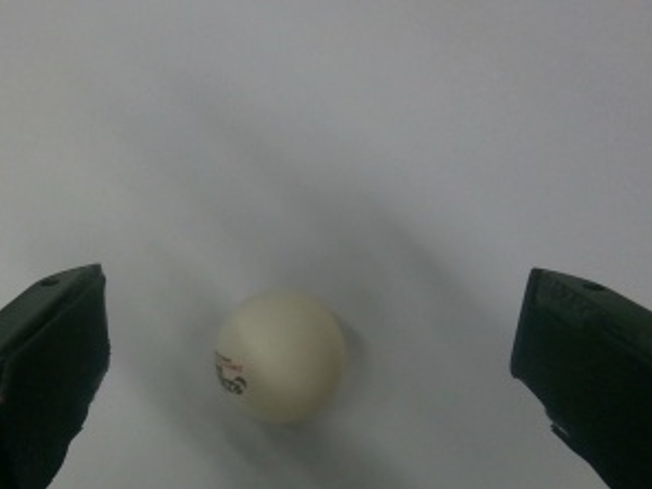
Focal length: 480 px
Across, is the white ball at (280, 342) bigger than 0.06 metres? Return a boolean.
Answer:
false
